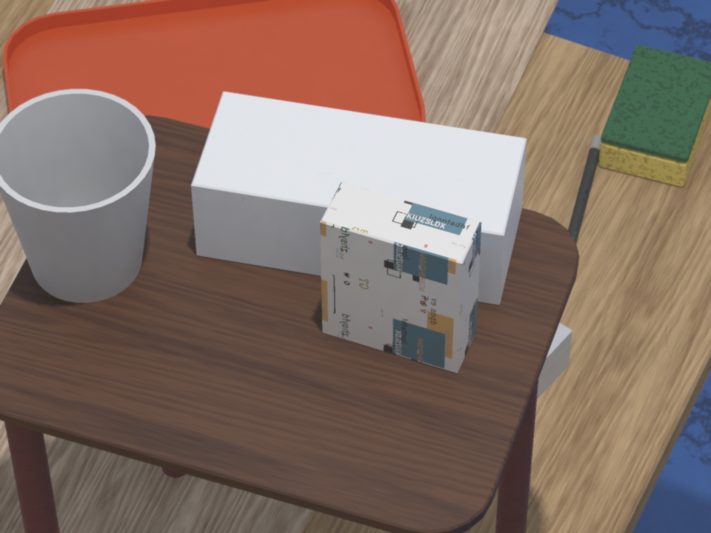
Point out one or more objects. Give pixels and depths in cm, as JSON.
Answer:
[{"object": "pen", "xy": [585, 187], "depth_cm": 168.9}, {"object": "box", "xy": [399, 276], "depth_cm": 119.7}]

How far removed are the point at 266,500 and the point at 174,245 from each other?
0.295 meters

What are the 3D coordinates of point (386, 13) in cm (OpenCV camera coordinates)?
(2.2, -17.6, 179.7)

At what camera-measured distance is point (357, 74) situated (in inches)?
69.28

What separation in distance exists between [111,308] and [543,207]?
0.493 meters

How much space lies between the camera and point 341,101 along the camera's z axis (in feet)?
5.720

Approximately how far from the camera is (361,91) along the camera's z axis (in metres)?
1.750

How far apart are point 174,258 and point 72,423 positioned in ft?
0.362

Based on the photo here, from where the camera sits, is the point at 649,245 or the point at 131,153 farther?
the point at 649,245

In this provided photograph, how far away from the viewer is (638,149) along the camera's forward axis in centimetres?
168.4

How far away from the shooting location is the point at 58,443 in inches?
61.73

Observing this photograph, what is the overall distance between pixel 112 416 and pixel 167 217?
126mm

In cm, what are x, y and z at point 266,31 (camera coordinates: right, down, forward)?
(-6.2, -16.3, 178.6)

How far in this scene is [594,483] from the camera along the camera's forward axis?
5.082ft

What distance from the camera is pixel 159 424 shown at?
1.218 m

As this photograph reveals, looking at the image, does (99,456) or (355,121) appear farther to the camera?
(99,456)

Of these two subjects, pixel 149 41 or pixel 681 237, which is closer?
pixel 681 237

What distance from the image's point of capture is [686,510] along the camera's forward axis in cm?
250.3
